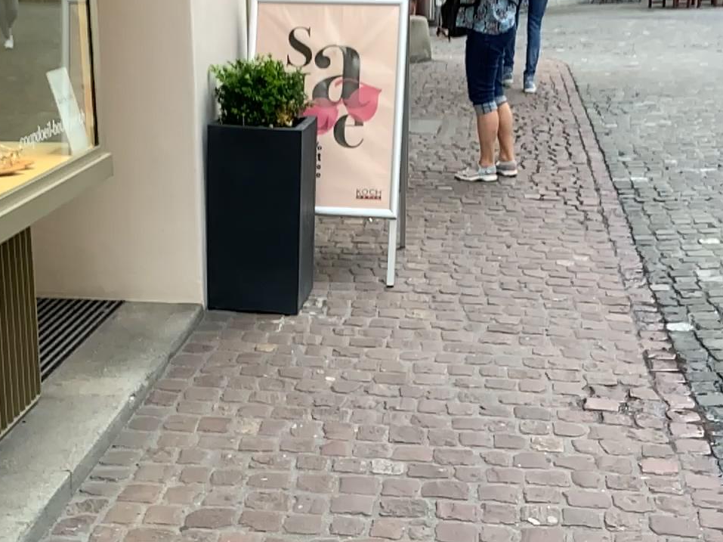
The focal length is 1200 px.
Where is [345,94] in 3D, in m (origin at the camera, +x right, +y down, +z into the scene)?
(-0.07, -0.72, 4.91)

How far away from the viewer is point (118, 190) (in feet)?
14.4

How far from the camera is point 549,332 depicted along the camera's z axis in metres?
4.36

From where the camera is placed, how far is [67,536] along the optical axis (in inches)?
112

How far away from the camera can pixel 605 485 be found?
125 inches

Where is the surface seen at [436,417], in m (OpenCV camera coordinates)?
(0.22, 0.44, 3.59)

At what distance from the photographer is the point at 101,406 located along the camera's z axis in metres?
3.45

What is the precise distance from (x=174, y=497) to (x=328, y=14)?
2504mm

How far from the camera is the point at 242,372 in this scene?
3.92m

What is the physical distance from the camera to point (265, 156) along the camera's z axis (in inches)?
172

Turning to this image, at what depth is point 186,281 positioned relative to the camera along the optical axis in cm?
443

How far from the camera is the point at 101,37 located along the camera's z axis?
4.28m

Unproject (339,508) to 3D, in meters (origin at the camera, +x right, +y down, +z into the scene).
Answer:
(-0.06, 0.60, 3.02)

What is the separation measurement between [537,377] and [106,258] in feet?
5.44
